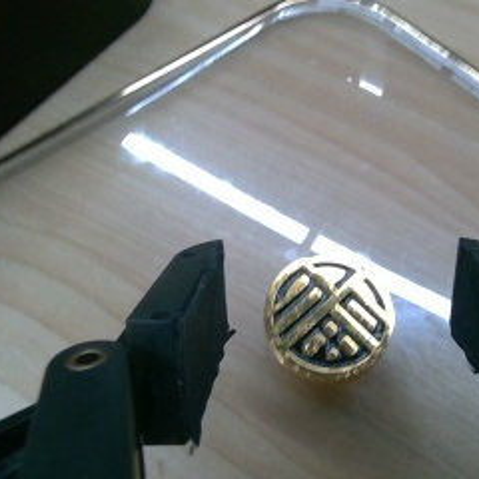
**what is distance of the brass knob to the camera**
Its depth is about 12.9 cm.

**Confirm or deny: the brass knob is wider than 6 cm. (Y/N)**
N

